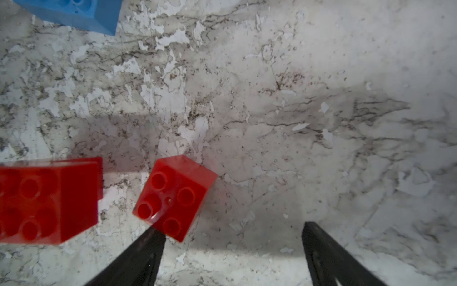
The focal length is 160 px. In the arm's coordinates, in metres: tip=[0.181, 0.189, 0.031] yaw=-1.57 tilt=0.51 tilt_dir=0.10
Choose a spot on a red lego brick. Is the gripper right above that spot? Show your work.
Red lego brick: at (180, 182)
Where the gripper would land: (232, 215)
Offset right in the picture ≈ -0.026 m
Offset up in the picture ≈ 0.030 m
Picture right, in the arm's axes = (cos(yaw), sin(yaw)) = (cos(-1.57), sin(-1.57)) = (0.001, -1.000)
Picture up, in the arm's axes = (-sin(yaw), cos(yaw)) = (1.000, 0.001)
Move = offset right * picture right + offset up * picture up = -0.026 * (0.001, -1.000) + 0.030 * (1.000, 0.001) = (0.030, 0.026) m
Goal = tip + move = (0.181, 0.189) + (0.030, 0.026) = (0.211, 0.215) m
Length of the move = sqrt(0.030^2 + 0.026^2) = 0.040 m
Lined up (within 0.02 m)? 0.040 >= 0.02, so no
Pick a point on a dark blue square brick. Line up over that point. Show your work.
Dark blue square brick: at (92, 15)
Where the gripper would land: (232, 215)
Offset right in the picture ≈ -0.096 m
Offset up in the picture ≈ 0.131 m
Picture right, in the arm's axes = (cos(yaw), sin(yaw)) = (cos(-1.57), sin(-1.57)) = (0.001, -1.000)
Picture up, in the arm's axes = (-sin(yaw), cos(yaw)) = (1.000, 0.001)
Move = offset right * picture right + offset up * picture up = -0.096 * (0.001, -1.000) + 0.131 * (1.000, 0.001) = (0.131, 0.096) m
Goal = tip + move = (0.181, 0.189) + (0.131, 0.096) = (0.312, 0.285) m
Length of the move = sqrt(0.131^2 + 0.096^2) = 0.162 m
Lined up to begin with (within 0.02 m)? 0.162 >= 0.02, so no
